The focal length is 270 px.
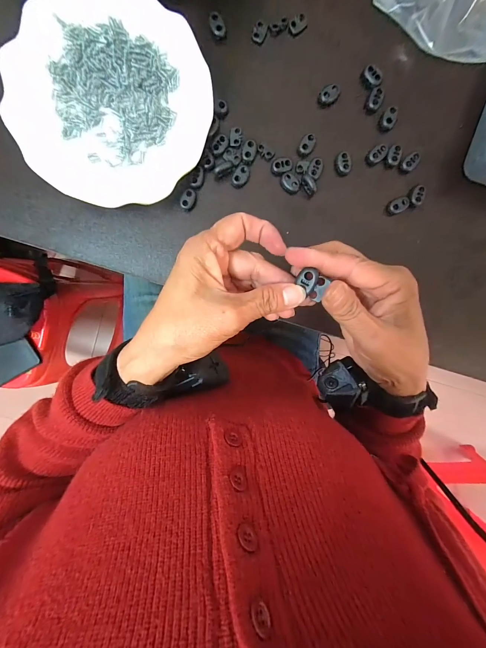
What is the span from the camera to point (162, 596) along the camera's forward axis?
4.75 inches

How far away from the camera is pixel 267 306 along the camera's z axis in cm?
18.5

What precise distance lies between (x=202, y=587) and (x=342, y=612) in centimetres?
6.6

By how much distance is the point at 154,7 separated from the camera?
0.771ft

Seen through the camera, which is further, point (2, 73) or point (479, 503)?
point (479, 503)

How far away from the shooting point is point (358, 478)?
0.609 ft

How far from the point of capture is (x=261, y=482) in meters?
0.163

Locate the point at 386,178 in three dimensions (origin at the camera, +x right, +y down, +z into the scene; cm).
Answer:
(15.1, -15.3, 28.5)

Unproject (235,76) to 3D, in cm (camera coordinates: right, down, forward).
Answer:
(-0.7, -24.7, 27.0)

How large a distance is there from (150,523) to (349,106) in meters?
0.385

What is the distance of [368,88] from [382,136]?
0.157ft

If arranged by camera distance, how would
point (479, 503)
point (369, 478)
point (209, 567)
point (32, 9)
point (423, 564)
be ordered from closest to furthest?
point (209, 567), point (423, 564), point (369, 478), point (32, 9), point (479, 503)

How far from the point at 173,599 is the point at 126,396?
0.112 meters

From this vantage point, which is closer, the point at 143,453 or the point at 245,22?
the point at 143,453

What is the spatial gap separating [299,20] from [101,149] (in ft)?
0.748

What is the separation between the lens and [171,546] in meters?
0.134

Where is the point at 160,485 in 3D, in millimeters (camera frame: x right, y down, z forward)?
(-48, 93, 156)

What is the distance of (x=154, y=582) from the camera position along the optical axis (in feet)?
0.408

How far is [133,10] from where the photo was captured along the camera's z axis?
0.238 metres

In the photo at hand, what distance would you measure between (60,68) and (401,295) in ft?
1.170

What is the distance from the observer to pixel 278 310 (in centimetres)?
18.9

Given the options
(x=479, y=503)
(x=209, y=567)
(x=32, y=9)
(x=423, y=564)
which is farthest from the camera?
(x=479, y=503)
